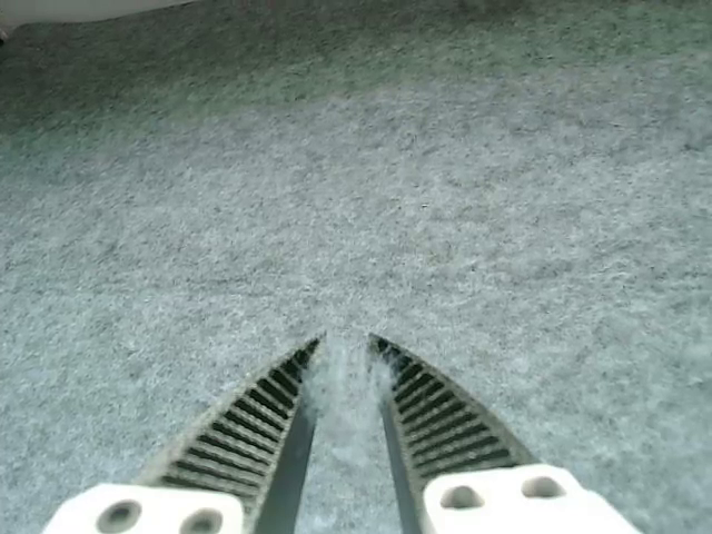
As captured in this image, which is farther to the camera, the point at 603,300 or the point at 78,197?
the point at 78,197

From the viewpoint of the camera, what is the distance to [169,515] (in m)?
0.072

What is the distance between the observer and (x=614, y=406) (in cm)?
17.1

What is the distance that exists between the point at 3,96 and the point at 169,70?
0.573 ft

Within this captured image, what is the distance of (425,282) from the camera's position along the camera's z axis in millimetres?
217

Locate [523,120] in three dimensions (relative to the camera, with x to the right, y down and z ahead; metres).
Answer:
(0.086, -0.074, 0.257)

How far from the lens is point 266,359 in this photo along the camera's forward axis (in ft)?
0.709

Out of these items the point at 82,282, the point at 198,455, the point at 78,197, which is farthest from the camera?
the point at 78,197

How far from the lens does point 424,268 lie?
0.727 feet

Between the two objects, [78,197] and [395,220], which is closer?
[395,220]

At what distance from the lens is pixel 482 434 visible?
93 millimetres

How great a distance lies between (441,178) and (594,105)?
3.33 inches

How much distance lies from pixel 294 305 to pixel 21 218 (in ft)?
0.705

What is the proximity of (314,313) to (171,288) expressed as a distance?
81 mm

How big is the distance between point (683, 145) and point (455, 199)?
10.2 cm

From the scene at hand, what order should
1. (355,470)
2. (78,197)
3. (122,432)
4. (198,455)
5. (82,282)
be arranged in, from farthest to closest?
(78,197)
(82,282)
(122,432)
(355,470)
(198,455)

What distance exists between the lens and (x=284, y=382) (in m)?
0.114

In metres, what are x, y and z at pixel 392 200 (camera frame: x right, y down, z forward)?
(0.018, -0.032, 0.249)

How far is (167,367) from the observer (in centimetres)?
22.7

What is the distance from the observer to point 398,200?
0.812 ft

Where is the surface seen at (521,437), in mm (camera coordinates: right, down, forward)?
(57, 59, 173)

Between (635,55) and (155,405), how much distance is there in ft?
0.958

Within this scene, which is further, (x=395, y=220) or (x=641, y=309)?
(x=395, y=220)
